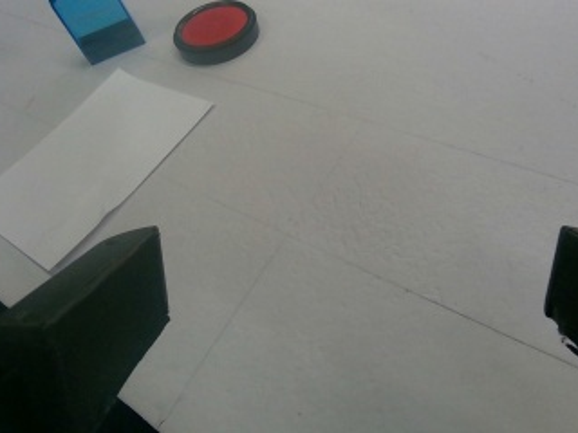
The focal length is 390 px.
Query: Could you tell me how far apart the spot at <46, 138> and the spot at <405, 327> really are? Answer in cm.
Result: 28.7
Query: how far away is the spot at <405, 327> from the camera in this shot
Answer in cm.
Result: 17.4
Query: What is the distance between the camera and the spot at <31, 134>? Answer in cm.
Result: 30.9
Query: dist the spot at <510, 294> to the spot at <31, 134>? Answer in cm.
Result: 33.8
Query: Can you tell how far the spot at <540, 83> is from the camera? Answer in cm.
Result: 23.2
